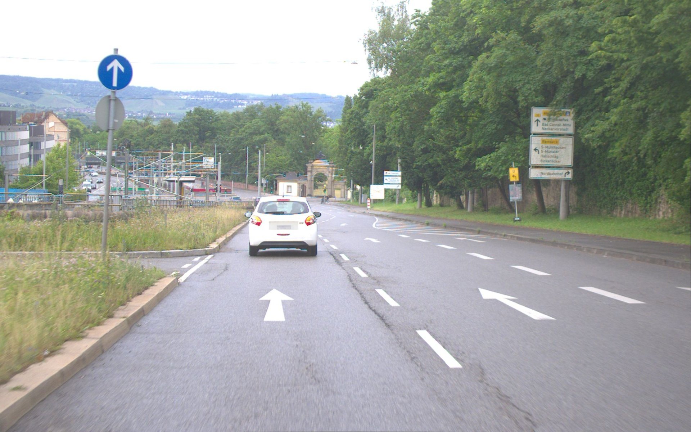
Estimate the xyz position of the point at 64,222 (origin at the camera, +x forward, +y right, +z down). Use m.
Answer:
(27.69, -6.24, 0.25)

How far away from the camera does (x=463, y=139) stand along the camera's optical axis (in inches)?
3001

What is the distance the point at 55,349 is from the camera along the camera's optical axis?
10367mm

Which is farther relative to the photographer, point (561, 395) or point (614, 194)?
point (614, 194)

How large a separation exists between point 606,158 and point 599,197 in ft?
11.5

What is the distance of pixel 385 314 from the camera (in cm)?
1551

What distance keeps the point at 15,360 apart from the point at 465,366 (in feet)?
12.6

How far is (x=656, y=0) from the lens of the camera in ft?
119

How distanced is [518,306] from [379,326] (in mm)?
3085

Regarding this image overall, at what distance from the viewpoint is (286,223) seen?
1142 inches

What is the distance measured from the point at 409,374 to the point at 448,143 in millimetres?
66620

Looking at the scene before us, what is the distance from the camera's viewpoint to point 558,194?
7083 cm

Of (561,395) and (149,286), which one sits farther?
(149,286)

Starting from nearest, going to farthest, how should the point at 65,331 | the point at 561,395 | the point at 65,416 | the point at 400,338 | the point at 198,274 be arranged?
the point at 65,416, the point at 561,395, the point at 65,331, the point at 400,338, the point at 198,274

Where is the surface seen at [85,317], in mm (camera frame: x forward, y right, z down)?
(12006, -2514, 1021)

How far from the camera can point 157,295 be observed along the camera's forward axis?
1660cm

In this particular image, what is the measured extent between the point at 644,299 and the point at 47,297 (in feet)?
29.4

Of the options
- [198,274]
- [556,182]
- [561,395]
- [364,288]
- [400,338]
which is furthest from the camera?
[556,182]

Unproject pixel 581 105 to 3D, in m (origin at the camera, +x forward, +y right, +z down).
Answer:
(52.59, 10.15, -4.48)

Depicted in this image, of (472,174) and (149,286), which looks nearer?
(149,286)

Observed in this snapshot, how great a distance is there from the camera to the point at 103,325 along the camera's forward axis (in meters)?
12.3

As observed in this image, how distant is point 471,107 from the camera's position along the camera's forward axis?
69.4m

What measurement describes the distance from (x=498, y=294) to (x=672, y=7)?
21005 millimetres
